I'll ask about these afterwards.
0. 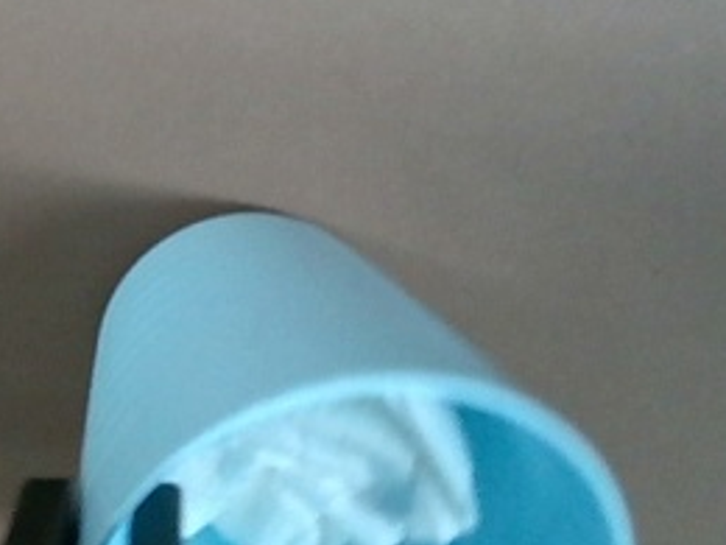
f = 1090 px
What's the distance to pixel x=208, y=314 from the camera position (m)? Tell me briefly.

0.159 meters from the camera.

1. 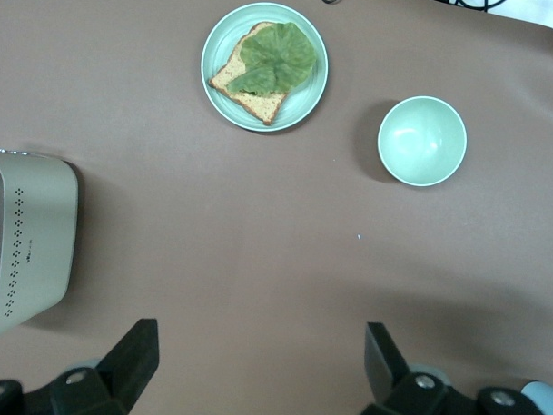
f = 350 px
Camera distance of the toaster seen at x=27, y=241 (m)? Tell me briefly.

Estimated at 0.478 meters.

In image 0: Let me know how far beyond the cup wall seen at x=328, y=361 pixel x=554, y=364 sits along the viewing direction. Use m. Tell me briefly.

by 0.090 meters

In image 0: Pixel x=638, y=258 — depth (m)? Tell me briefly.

About 0.225 meters.

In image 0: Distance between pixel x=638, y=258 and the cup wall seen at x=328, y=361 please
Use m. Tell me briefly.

0.104 meters or so.

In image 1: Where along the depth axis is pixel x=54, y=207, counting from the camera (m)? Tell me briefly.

Around 0.520 meters.

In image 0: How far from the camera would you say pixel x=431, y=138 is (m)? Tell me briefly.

Close to 0.204 meters.

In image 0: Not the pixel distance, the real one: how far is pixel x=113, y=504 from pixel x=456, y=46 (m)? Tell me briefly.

0.106 meters

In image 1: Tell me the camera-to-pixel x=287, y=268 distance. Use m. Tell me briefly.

Depth: 0.596 meters.

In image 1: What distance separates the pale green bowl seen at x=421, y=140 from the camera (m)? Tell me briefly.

The depth is 0.565 meters.

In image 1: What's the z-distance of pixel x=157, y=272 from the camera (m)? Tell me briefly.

About 0.602 meters.

